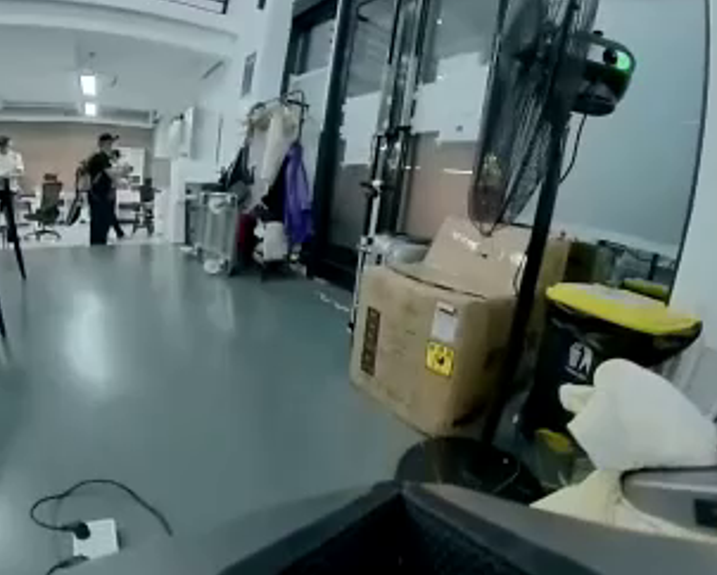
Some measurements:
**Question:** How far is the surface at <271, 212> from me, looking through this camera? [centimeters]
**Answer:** Looks like 296.0 centimeters.

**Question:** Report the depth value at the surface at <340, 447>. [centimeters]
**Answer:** Close to 102.4 centimeters.

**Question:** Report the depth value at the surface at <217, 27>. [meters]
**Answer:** It's about 3.925 meters away.

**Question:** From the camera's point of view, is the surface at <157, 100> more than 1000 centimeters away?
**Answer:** no

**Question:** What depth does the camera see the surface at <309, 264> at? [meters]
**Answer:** 3.272 meters.

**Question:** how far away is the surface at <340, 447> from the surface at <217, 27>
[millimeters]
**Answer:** Roughly 5082 millimeters.

